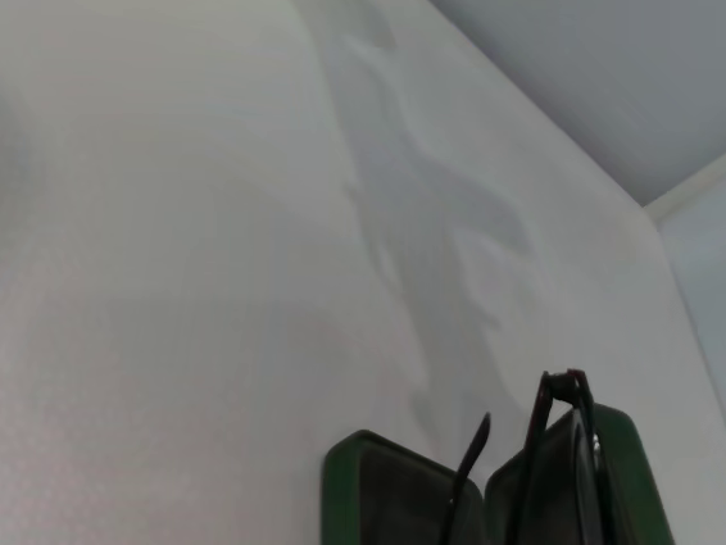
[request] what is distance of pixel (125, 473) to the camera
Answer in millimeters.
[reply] I'd estimate 174mm.
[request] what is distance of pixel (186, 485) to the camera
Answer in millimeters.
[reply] I'd estimate 183mm.
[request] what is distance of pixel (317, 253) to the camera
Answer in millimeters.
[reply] I'd estimate 260mm.
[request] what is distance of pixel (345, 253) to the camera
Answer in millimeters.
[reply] I'd estimate 271mm.
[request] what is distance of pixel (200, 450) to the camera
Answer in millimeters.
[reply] I'd estimate 191mm.
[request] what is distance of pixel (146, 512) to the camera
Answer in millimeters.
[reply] I'd estimate 173mm.
